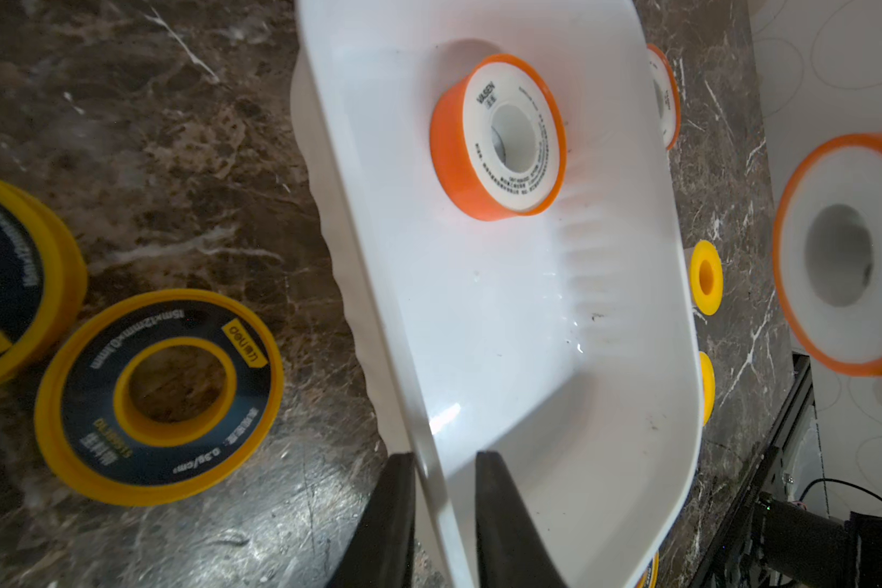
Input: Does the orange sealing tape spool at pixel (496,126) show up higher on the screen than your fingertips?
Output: yes
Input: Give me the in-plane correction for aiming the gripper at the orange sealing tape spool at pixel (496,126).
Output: right 2.6 centimetres; up 6.4 centimetres
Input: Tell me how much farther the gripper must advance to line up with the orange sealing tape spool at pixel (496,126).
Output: approximately 12.5 centimetres
